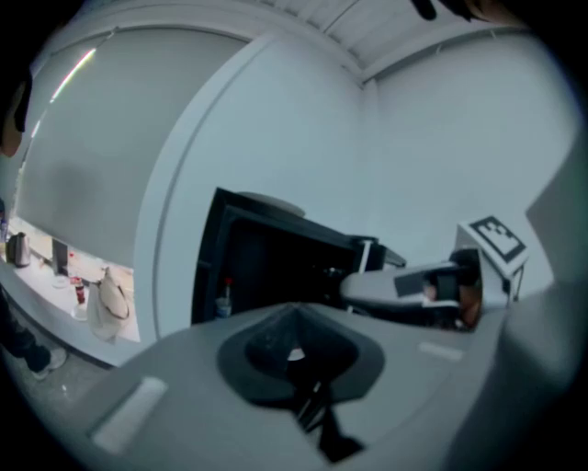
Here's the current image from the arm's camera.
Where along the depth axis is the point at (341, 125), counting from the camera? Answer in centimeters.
Looks like 76.5 centimeters.
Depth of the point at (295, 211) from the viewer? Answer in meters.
The depth is 0.239 meters.
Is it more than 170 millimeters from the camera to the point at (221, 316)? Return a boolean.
True
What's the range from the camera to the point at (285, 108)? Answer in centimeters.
It's roughly 58.3 centimeters from the lens.
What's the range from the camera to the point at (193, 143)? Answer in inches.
It's 16.5 inches away.
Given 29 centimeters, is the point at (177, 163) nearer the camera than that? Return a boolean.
False
